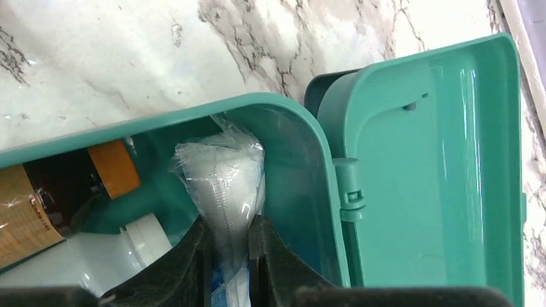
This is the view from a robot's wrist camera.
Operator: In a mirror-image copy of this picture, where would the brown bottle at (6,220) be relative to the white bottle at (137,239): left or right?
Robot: Right.
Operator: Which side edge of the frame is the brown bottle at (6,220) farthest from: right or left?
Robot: Right.
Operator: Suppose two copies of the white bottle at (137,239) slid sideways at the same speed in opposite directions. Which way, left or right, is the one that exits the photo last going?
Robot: Right.
